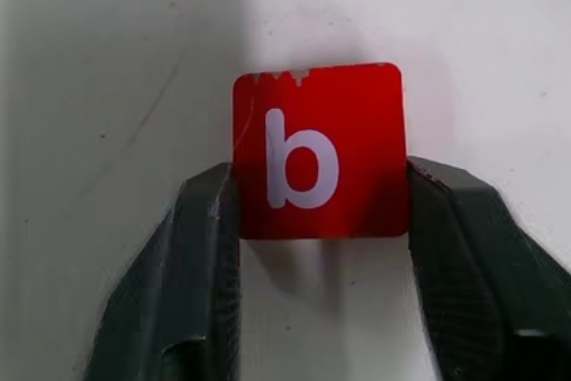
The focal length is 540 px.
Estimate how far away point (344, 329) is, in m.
0.105
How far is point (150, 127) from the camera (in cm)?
11.5
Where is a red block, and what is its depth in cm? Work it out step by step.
Location: (320, 134)
Opposite edges: (233, 157), (406, 148)
Span in pixels = √((406 − 233)² + (157 − 148)²) = 173 px
Physical span ≈ 3.2 cm
Depth = focal length × physical span / span in pixels = 540 × 3.2 / 173 = 10.0 cm
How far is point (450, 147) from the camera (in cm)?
10.9
